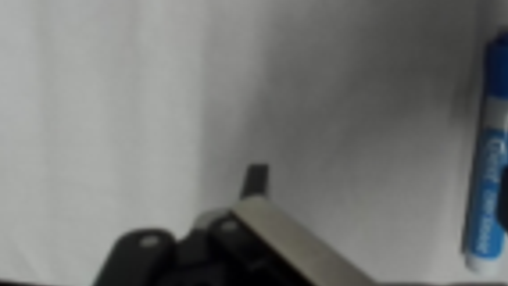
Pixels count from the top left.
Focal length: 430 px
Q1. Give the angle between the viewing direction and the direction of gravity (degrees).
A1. 25

